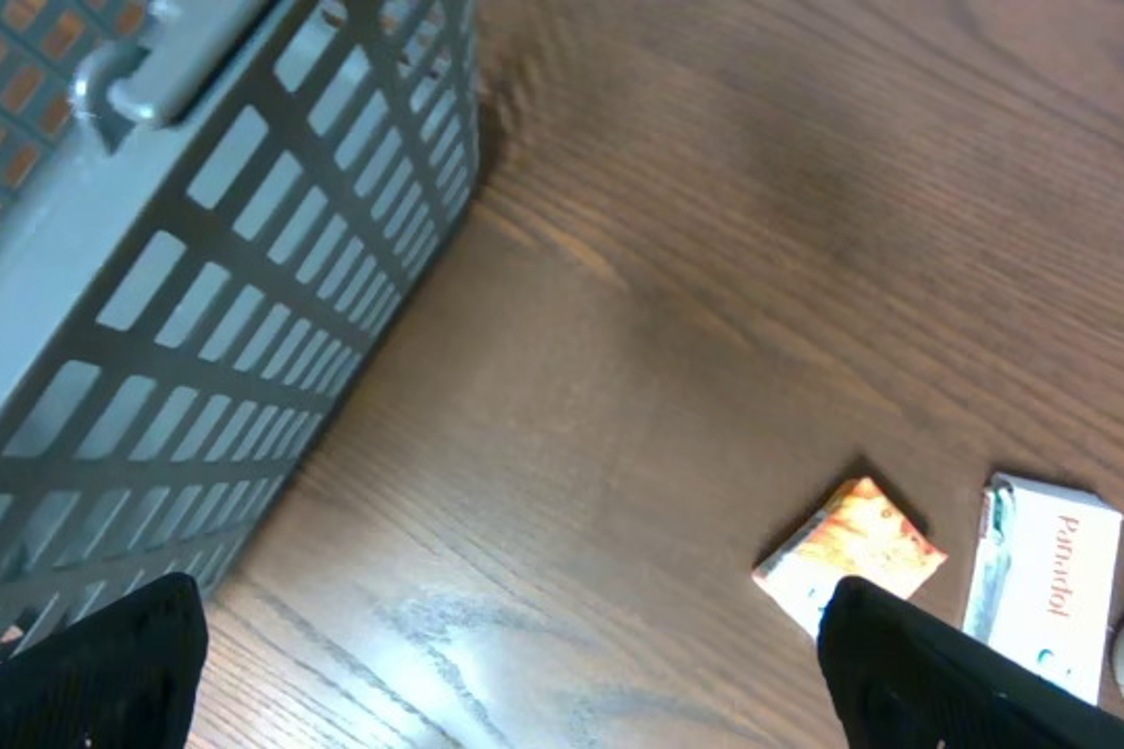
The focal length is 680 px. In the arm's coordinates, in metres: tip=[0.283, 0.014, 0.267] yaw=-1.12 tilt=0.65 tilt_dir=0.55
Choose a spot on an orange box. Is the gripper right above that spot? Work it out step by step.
Orange box: pixel (850, 550)
Going straight down, the gripper lands at: (540, 534)
Error right in the image ≈ 0.151 m
Error up in the image ≈ -0.005 m
Image right, in the arm's axes = (cos(yaw), sin(yaw)) = (cos(-1.12), sin(-1.12)) = (0.436, -0.900)
Image up, in the arm's axes = (-sin(yaw), cos(yaw)) = (0.900, 0.436)
Move = error right × image right + error up × image up = 0.151 × (0.436, -0.900) + (-0.005) × (0.900, 0.436) = (0.061, -0.138) m
New position = tip + move = (0.283, 0.014) + (0.061, -0.138) = (0.344, -0.124) m
Length of the move = √(0.061² + (-0.138)²) = 0.151 m
Lined up (within 0.02 m)? 0.151 ≥ 0.02, so no
